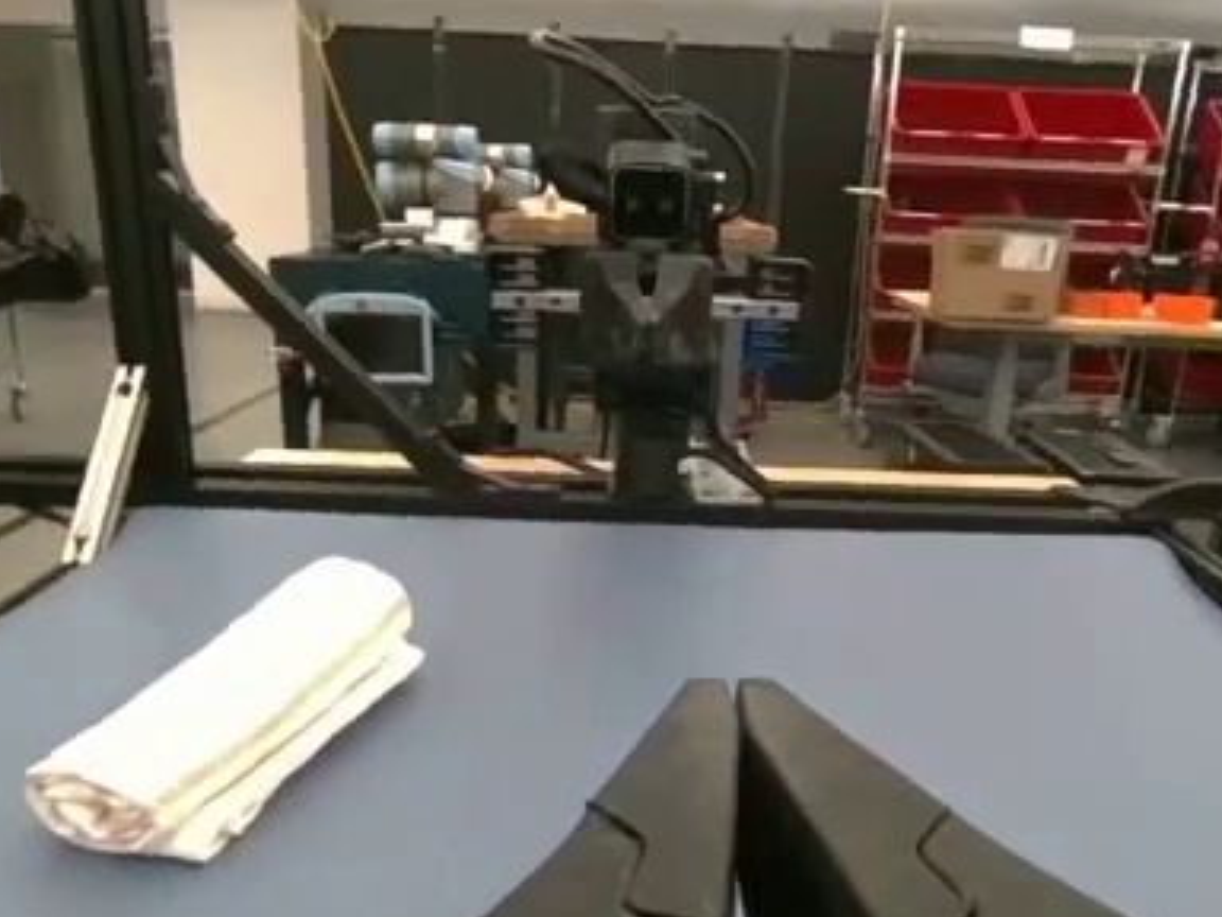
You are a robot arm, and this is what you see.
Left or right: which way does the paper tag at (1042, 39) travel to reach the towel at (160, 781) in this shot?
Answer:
left
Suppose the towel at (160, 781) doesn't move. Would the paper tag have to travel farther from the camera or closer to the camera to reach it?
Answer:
closer
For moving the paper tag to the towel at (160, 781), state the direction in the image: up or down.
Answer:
down
